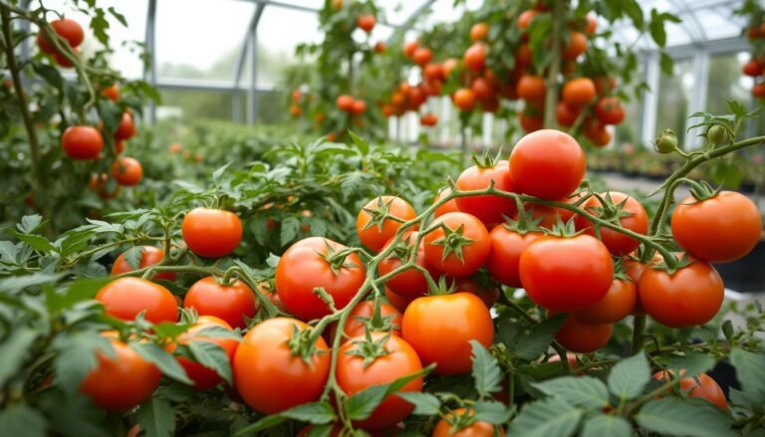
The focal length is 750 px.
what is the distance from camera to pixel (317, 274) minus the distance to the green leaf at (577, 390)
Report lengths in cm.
Around 11.3 cm deeper.
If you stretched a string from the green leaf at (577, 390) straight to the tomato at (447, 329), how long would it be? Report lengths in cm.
Straight line: 11.3 cm.
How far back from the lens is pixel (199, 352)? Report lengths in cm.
The depth is 52.1 cm.
